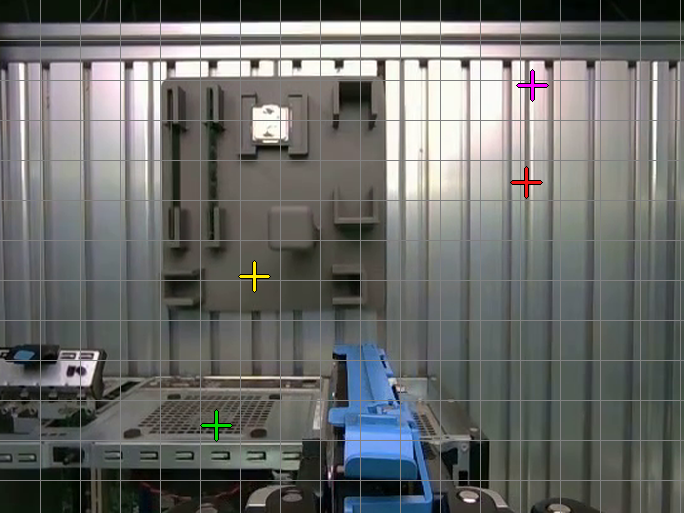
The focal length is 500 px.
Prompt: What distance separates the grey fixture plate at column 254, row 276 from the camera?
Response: 46.9 cm.

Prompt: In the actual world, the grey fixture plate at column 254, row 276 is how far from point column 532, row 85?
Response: 32.1 cm.

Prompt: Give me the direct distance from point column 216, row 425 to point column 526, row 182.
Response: 35.1 cm.

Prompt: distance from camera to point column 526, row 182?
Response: 47.9 cm.

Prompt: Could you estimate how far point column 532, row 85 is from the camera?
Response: 47.8 cm.

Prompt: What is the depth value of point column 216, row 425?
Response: 33.6 cm.

